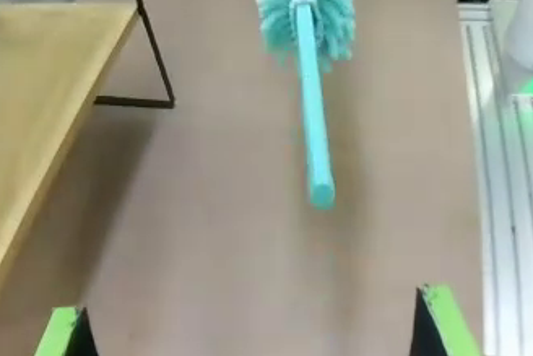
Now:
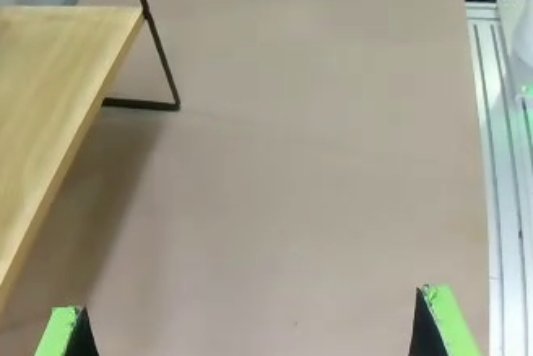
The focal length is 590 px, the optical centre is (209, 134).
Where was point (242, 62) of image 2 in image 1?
[236, 61]
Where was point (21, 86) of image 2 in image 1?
[17, 81]
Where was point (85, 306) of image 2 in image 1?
[84, 304]
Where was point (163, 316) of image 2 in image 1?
[157, 309]
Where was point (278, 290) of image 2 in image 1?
[272, 282]
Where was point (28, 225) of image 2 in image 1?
[23, 214]
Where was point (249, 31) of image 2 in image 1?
[243, 31]
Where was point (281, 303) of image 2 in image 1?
[275, 295]
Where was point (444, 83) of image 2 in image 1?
[436, 80]
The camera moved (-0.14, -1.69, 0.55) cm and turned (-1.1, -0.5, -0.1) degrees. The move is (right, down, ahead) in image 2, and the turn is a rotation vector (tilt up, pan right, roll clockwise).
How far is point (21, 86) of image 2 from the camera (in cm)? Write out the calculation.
Match in image 1: (17, 81)
Lens distortion: too large to triangulate
Depth by eye: about 57.3 cm
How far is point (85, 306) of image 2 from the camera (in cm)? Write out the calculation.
Match in image 1: (84, 304)
Lens distortion: too large to triangulate
Depth by eye: about 58.2 cm
